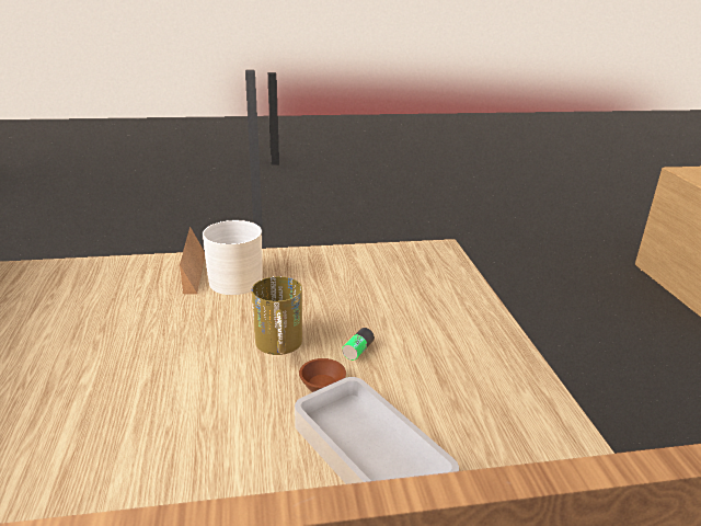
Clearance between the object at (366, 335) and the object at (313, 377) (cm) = 3.6
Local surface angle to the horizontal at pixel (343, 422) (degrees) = 0
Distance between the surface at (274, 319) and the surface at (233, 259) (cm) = 18.3
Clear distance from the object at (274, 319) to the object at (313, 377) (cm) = 3.2
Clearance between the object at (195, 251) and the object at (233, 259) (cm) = 1.6
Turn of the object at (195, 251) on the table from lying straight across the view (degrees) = 83
